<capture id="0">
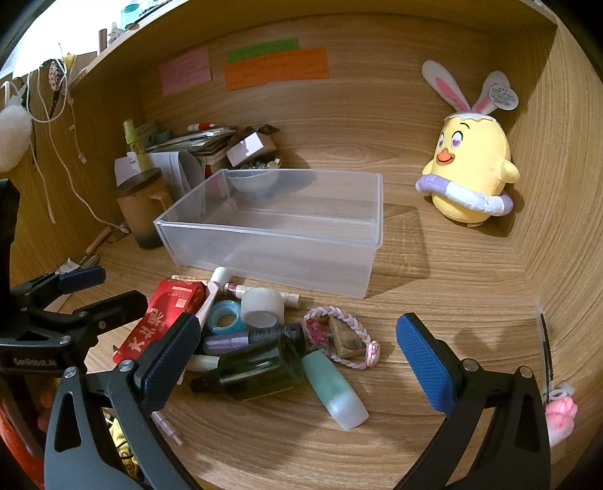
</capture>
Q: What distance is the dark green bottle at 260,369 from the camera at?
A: 14.3 centimetres
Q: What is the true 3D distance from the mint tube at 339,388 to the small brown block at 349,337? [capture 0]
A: 4.7 centimetres
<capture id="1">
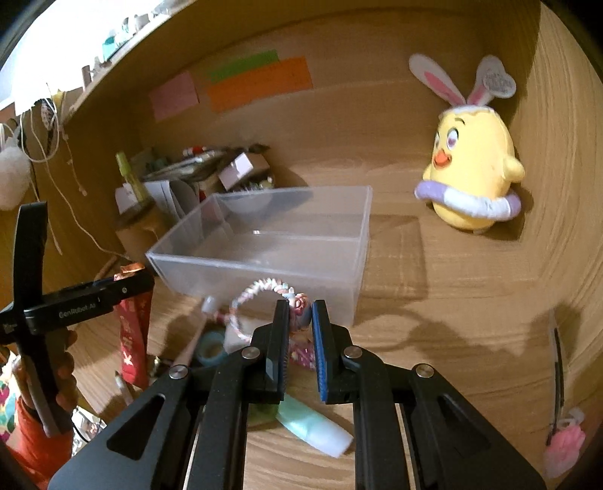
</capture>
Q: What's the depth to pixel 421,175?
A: 36.8 centimetres
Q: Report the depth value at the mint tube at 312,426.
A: 13.0 centimetres
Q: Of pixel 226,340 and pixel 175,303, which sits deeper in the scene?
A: pixel 175,303
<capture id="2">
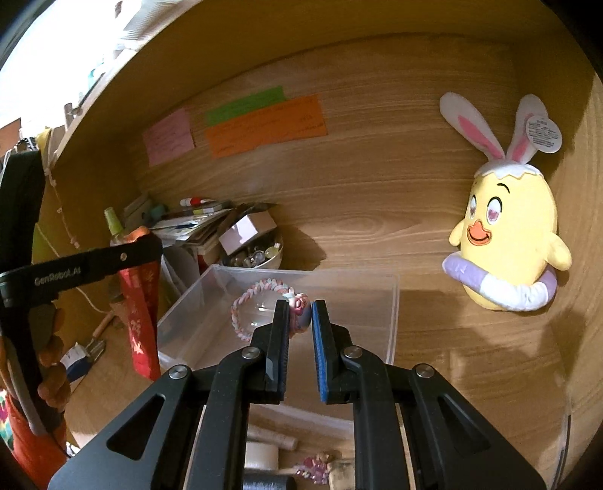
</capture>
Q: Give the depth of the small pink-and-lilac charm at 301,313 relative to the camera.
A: 11.5 centimetres
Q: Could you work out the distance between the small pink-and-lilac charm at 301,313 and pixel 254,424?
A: 17.0 centimetres
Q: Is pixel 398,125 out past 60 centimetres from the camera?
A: no
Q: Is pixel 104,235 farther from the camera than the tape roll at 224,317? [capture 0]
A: yes
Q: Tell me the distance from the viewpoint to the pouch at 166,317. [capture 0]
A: 20.0 centimetres
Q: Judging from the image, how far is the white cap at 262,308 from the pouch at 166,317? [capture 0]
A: 10.3 centimetres
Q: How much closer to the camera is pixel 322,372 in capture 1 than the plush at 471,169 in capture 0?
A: 16.2 centimetres
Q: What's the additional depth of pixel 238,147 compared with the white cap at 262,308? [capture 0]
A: 18.8 centimetres
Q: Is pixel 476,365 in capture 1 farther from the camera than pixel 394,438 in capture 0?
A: yes
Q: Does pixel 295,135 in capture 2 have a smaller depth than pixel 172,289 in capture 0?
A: no
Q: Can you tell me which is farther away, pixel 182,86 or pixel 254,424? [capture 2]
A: pixel 182,86
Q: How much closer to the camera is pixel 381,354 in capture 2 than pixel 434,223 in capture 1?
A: 7.8 centimetres
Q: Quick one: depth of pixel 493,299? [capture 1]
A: 18.1 centimetres
